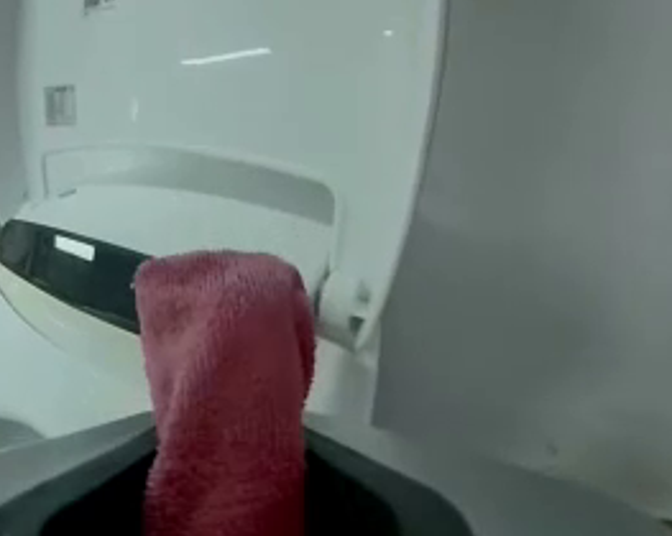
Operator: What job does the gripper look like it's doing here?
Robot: It looks like it's wiping down a toilet.
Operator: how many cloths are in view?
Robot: Just one
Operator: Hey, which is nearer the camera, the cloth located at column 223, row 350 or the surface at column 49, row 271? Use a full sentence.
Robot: Comparing how far the cloth located at column 223, row 350 and the surface at column 49, row 271 are from the camera, the nearer is the cloth located at column 223, row 350.
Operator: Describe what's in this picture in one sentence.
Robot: A gripper with dark jaws holds a pinkish-red fuzzy cloth in front of a white toilet-like fixture with its lid up, next to a plain grey wall.
